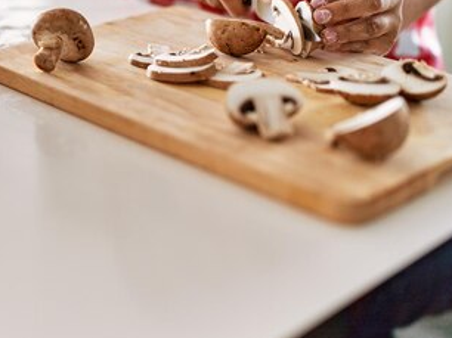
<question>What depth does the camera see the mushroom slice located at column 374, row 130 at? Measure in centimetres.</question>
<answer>88.7</answer>
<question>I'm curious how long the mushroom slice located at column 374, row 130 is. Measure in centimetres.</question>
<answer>5.1</answer>
